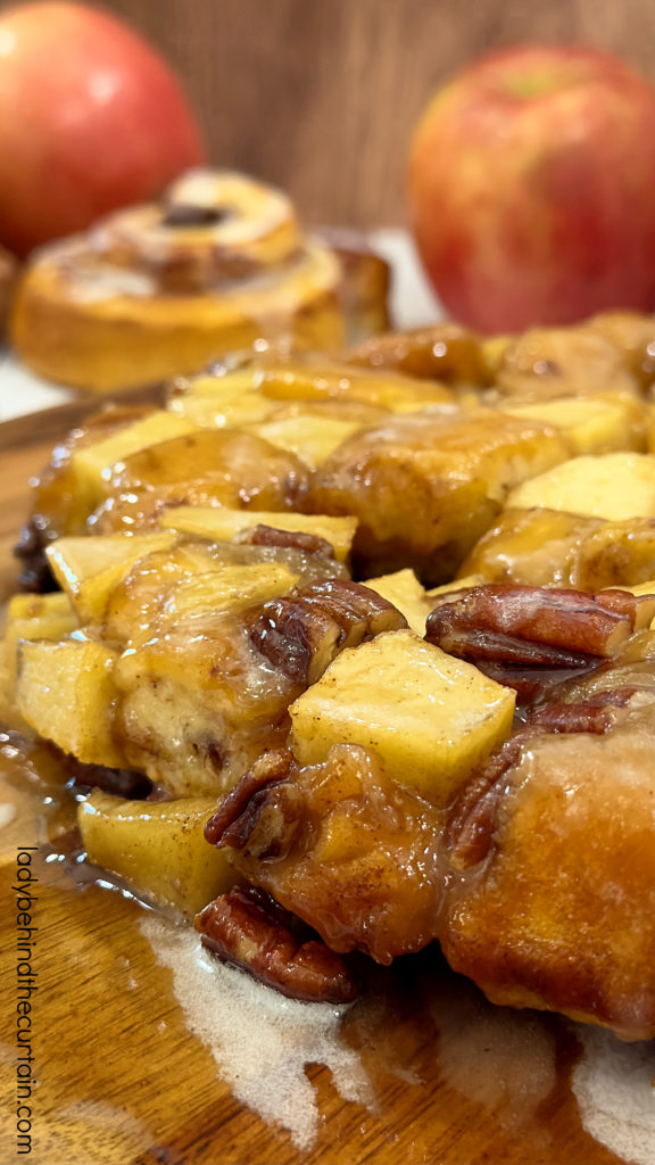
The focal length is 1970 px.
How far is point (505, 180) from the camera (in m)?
0.464
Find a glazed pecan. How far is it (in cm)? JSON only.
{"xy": [535, 625], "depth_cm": 23.9}
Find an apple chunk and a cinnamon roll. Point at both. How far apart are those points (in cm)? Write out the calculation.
Apple chunk: at (406, 712), depth ≈ 22.7 cm
Cinnamon roll: at (180, 286), depth ≈ 45.3 cm
Offset across the image ≈ 9.3 cm
Depth offset = 45.3 - 22.7 = 22.6 cm
Straight-line distance = √(offset across the image² + depth offset²) = √(9.3² + 22.6²) = 24.4 cm
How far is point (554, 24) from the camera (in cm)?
59.3
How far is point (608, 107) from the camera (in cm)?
46.4
